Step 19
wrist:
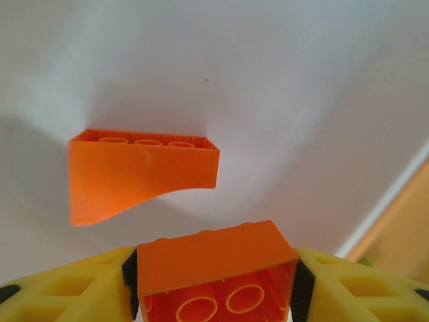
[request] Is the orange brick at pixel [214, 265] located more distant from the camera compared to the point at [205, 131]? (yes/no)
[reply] No
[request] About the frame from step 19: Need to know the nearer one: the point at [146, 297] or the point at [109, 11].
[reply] The point at [146, 297]
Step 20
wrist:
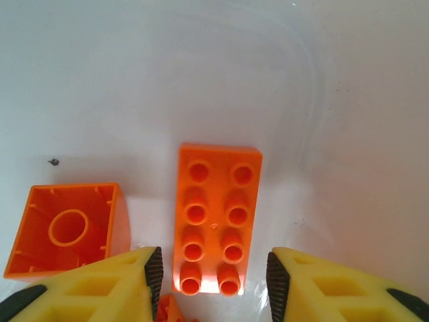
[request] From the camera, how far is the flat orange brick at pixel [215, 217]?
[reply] 10.2 cm
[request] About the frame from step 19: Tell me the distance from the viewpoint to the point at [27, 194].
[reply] 13.5 cm
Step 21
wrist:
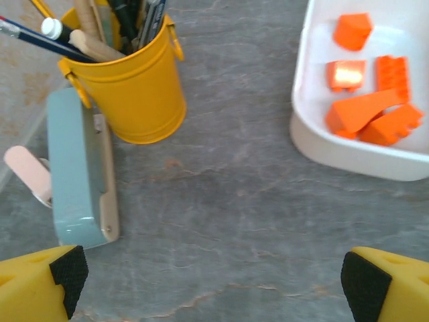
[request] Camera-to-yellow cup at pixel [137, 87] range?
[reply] 22.3 cm
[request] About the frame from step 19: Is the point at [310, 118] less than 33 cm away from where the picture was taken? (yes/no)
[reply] Yes
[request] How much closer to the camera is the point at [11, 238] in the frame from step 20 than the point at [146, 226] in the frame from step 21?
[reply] 14.5 cm
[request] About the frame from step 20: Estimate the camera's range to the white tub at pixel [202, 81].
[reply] 9.6 cm
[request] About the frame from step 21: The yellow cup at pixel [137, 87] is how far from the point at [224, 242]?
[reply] 15.7 cm
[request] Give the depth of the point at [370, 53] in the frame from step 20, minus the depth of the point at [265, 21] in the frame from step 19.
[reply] -4.1 cm
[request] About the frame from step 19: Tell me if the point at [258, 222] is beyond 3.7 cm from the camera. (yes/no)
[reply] Yes
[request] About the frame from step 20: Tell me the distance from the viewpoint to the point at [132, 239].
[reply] 11.2 cm
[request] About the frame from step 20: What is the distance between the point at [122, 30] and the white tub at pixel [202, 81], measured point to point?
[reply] 3.2 cm
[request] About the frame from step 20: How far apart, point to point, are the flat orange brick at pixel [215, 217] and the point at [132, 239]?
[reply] 3.9 cm
